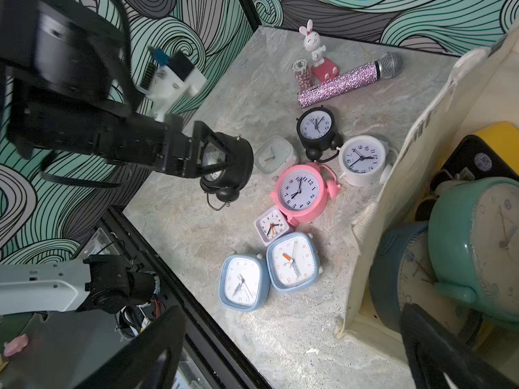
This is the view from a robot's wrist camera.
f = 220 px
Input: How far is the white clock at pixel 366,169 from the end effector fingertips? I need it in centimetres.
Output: 36.4
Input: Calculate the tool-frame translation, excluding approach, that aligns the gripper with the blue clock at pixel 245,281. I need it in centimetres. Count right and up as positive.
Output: -8.4, -23.7
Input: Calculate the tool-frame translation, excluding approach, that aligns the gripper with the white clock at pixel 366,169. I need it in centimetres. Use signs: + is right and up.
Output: 14.4, -6.1
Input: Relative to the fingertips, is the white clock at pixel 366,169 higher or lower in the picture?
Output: higher
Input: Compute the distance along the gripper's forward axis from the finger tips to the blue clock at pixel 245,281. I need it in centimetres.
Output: 23.5
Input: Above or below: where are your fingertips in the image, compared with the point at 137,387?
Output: above
